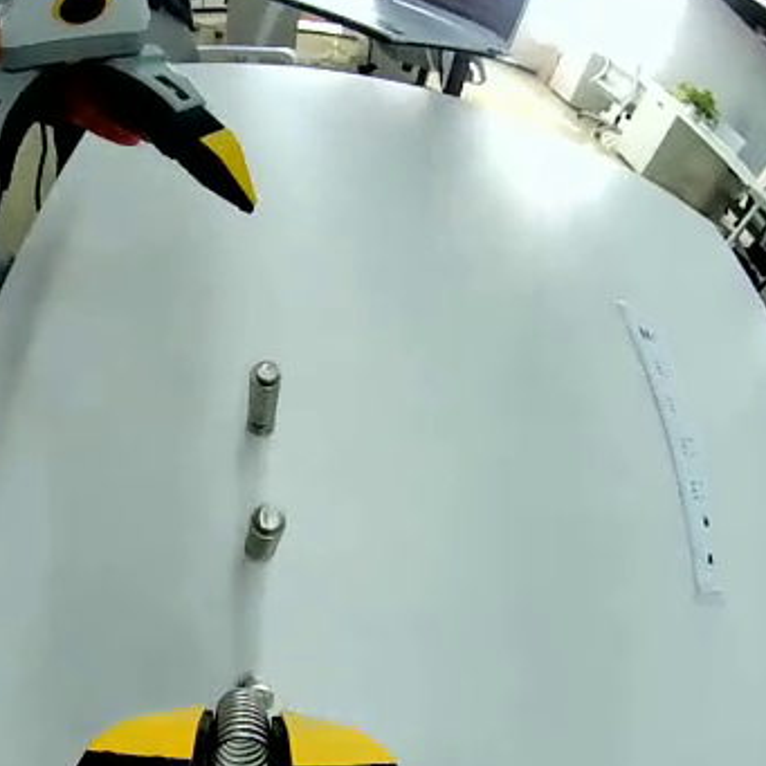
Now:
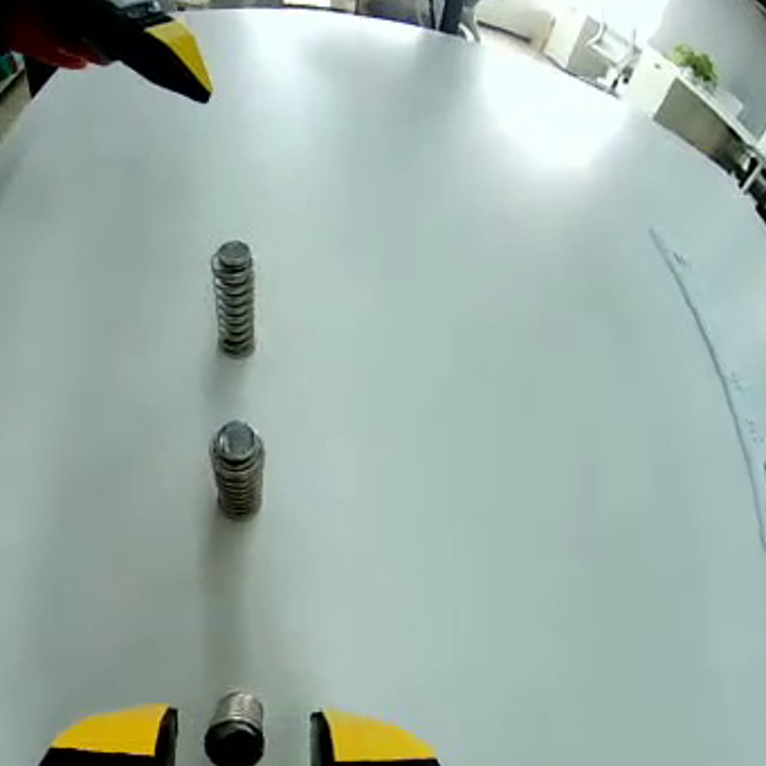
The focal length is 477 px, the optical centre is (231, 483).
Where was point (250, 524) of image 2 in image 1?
[267, 564]
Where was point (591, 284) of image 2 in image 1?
[560, 357]
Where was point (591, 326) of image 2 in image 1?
[554, 398]
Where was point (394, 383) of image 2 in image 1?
[380, 455]
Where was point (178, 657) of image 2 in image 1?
[211, 661]
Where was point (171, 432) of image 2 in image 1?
[208, 492]
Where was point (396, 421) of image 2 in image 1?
[379, 487]
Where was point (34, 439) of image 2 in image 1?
[98, 491]
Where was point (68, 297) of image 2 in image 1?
[120, 369]
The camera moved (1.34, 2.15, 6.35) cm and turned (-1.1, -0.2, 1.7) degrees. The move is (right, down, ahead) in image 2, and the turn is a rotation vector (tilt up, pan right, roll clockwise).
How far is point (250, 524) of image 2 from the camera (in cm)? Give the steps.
In image 1: (267, 564)
Lens distortion: small
With the camera's turn undone = (267, 564) rotated by (1.1, 0.2, -1.7) degrees = (271, 554)
Parallax in y = 554 − 524 = 30 px
Pixels from centre = 554 − 483 = 71 px
Depth = (focal length × move down − pixels from centre × move ahead) ÷ parallax = (477 × 2.15 − 71 × 6.35) ÷ 30 = (1025.55 − 450.85) ÷ 30 = 574.7 ÷ 30 = 19.2 cm
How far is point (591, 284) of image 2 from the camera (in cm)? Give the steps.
In image 1: (560, 357)
Lens distortion: too large to triangulate
Depth by eye ≈ 22.7 cm
